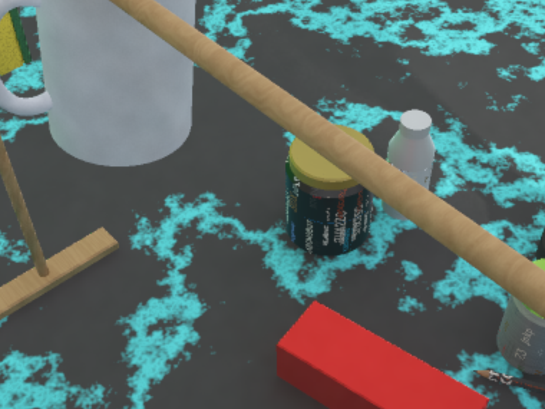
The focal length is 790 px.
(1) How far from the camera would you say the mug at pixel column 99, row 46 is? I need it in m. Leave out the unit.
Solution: 0.408
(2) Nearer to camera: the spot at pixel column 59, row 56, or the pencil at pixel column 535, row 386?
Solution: spot at pixel column 59, row 56
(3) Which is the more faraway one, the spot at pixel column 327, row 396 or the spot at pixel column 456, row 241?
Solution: spot at pixel column 327, row 396
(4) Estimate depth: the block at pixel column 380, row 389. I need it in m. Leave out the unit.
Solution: 0.654
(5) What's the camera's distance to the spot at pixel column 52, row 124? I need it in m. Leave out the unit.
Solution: 0.466
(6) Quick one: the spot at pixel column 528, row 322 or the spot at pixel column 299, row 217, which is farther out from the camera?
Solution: spot at pixel column 299, row 217
